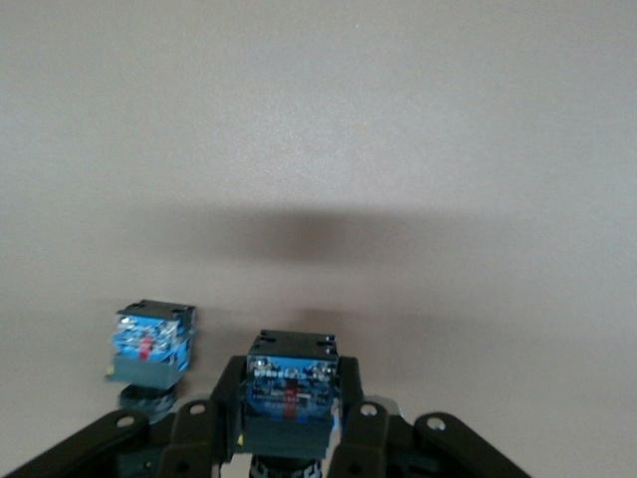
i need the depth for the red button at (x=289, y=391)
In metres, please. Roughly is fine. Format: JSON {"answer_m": 0.14}
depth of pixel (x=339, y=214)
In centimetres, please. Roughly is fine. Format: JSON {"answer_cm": 22}
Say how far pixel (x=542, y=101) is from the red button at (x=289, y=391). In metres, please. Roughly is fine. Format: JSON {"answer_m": 0.20}
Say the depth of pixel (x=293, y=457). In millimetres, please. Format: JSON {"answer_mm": 143}
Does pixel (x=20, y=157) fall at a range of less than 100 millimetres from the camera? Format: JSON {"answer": false}
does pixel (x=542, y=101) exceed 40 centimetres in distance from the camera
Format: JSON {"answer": false}
